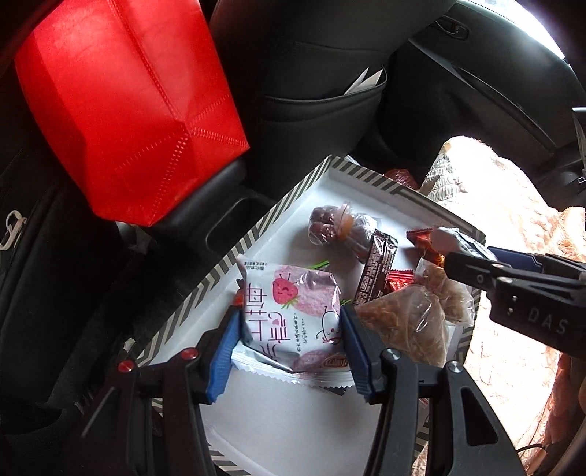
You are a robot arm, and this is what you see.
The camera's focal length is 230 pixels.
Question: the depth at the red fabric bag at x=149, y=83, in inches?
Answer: 4.0 inches

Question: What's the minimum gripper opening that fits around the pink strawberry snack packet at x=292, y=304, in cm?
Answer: 5.1 centimetres

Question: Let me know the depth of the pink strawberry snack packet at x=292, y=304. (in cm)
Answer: 11.4 centimetres

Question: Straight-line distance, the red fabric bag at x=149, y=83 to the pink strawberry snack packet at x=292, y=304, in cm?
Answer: 17.8 centimetres

